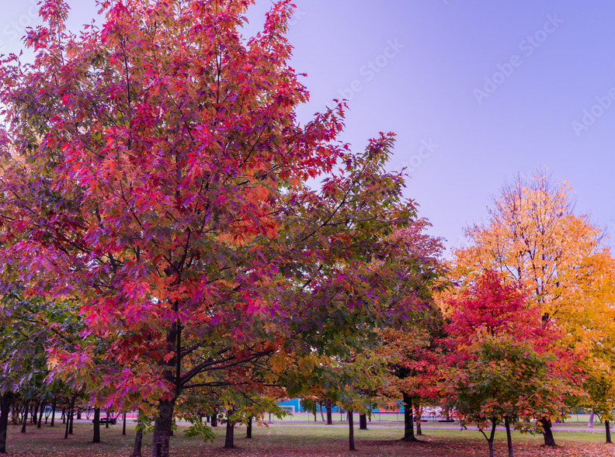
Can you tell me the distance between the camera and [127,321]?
271 inches

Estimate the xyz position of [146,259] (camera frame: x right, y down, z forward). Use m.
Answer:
(-2.61, 0.51, 8.02)

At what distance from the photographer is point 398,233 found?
28.9 metres

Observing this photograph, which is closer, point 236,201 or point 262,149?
point 236,201

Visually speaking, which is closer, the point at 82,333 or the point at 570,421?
the point at 82,333

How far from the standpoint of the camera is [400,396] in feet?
86.3

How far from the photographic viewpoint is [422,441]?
1141 inches

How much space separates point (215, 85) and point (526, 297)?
17.0 meters

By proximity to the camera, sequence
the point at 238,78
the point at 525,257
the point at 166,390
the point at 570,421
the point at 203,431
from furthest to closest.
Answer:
the point at 570,421
the point at 525,257
the point at 203,431
the point at 238,78
the point at 166,390

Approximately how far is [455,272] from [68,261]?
72.4ft

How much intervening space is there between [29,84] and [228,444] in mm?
21969

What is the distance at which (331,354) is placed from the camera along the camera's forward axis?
29.1 feet

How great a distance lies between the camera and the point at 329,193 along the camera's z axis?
9561 millimetres

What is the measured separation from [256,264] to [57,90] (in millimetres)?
5228

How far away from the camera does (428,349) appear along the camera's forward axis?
88.2ft

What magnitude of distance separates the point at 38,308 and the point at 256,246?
474cm

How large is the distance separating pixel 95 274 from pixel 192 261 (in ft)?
5.29

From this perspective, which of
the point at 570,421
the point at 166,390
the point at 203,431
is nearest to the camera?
the point at 166,390

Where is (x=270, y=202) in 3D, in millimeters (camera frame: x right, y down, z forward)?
(-664, -459, 8919)

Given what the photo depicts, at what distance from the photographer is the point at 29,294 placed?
29.5 feet

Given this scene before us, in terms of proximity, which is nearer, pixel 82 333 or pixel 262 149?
pixel 82 333

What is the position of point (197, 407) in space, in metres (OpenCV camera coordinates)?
(-3.43, 5.60, 15.37)

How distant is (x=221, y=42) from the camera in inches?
360
